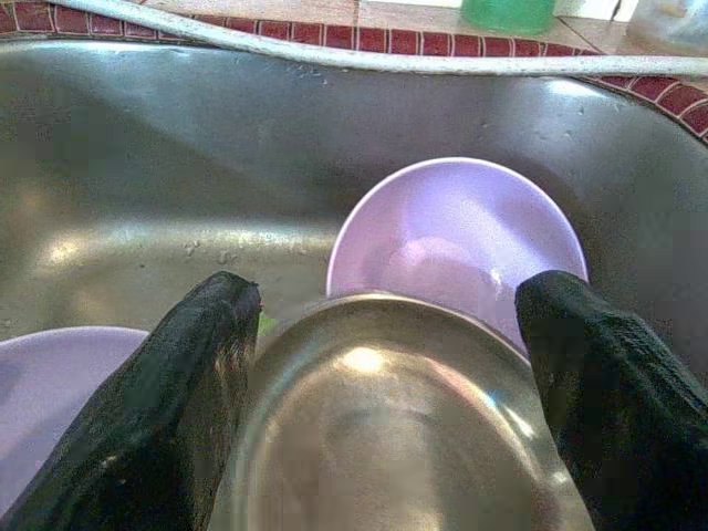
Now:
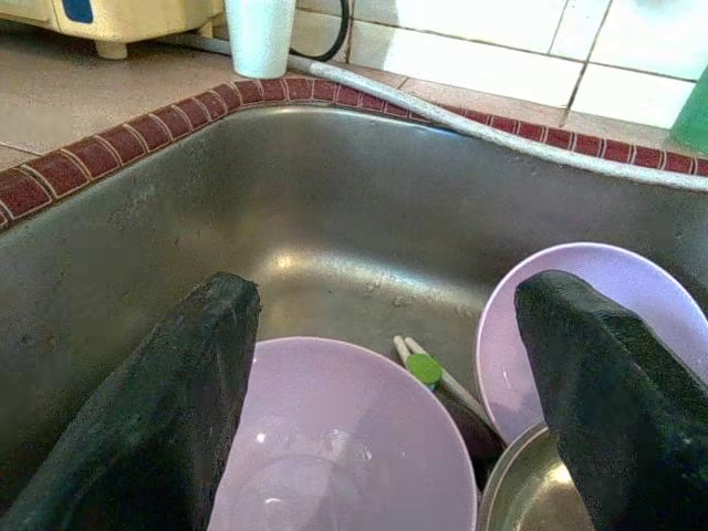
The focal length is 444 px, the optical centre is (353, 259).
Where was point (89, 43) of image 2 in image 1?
out of view
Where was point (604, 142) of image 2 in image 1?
[389, 33]
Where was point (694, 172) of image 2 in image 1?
[483, 53]
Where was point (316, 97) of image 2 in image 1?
[27, 28]
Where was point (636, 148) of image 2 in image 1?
[423, 35]
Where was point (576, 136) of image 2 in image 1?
[359, 31]
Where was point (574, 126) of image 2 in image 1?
[363, 19]
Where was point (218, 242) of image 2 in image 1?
out of view
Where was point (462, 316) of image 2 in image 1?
[297, 256]
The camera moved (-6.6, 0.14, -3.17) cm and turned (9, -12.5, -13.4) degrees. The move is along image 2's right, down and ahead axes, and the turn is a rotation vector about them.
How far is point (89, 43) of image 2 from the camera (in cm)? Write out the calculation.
Match in image 1: out of view, so can't triangulate
Depth by eye ~ 33.0 cm
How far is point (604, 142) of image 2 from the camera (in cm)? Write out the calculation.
Match in image 1: (389, 33)
Lens distortion: small
With the camera's turn undone = (389, 33) rotated by (-9, 12.5, 13.4) degrees = (528, 130)
Shift in x = 528 - 604 = -76 px
Pixels from centre = 528 - 353 = 175 px
Depth = (focal length * move right - pixels from centre * move ahead) / shift = (444 * (-6.6) - 175 * (-3.17)) / (-76) = (-2930.4 - (-554.75)) / (-76) = -2375.65 / (-76) = 31.3 cm
